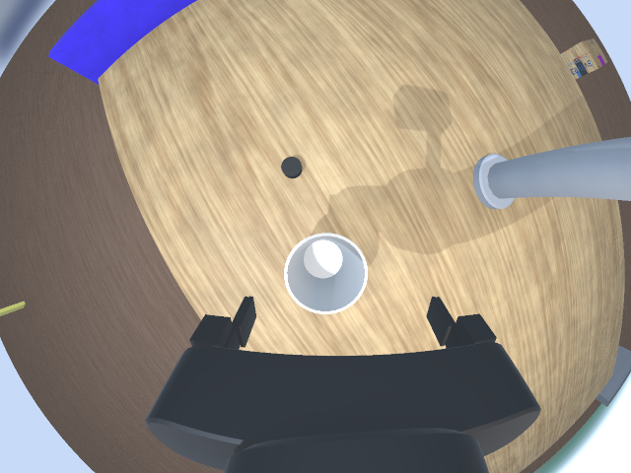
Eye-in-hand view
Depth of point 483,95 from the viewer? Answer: Close to 322 millimetres.
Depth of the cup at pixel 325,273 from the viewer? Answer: Close to 342 millimetres.
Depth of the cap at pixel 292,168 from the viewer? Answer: Close to 314 millimetres.
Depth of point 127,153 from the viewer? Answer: Close to 329 millimetres.
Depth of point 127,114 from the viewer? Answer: Close to 323 millimetres.
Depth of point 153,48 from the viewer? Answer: Close to 311 millimetres.
